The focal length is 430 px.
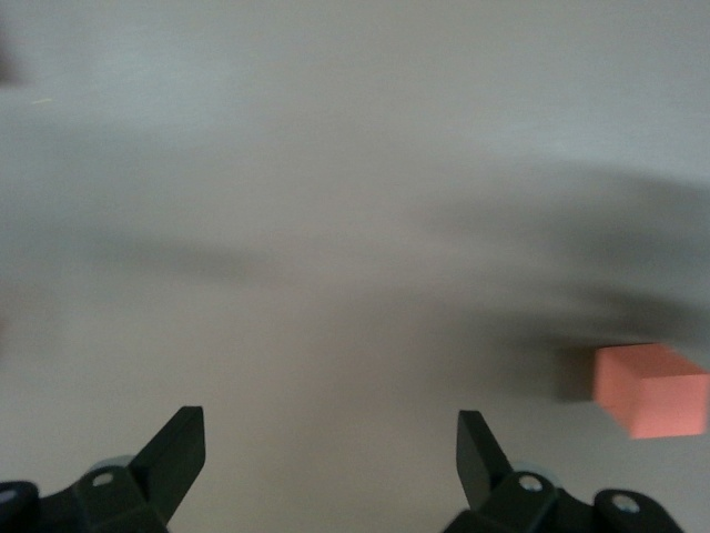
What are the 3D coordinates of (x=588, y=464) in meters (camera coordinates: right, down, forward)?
(0.243, 0.204, 0.451)

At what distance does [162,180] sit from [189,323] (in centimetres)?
13.4

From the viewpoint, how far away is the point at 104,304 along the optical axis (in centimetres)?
40.3

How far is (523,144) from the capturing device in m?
0.36

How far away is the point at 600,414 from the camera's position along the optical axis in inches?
17.12

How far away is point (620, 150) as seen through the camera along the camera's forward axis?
366mm

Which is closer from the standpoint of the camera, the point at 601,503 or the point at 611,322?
the point at 601,503

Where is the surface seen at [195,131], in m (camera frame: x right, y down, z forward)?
(-0.138, -0.118, 0.362)

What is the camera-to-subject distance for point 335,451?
447 mm

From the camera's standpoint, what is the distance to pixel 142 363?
42.0 cm

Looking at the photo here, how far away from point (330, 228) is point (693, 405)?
13.39 inches

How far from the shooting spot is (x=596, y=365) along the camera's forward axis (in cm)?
42.0

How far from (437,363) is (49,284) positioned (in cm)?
37.5

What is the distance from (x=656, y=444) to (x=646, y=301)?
163 millimetres

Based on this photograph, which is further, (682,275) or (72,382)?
(72,382)

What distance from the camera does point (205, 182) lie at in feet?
1.23

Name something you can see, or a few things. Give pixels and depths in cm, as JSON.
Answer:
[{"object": "orange block", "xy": [650, 389], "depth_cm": 35.1}]

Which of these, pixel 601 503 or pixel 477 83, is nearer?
pixel 601 503
